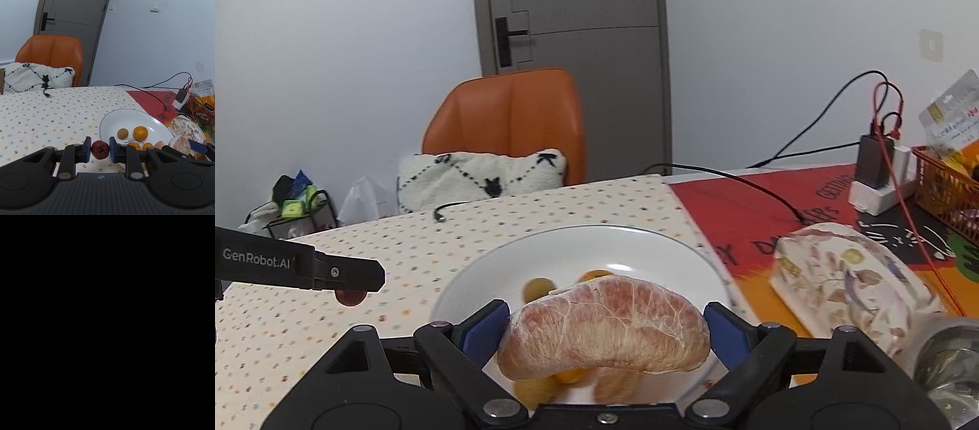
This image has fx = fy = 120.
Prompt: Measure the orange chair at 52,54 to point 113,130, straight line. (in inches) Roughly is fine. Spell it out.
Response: twenty-eight inches

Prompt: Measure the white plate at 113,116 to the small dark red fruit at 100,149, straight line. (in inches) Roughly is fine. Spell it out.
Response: seven inches

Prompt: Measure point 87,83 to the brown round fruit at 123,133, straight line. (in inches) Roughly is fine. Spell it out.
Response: sixty-nine inches

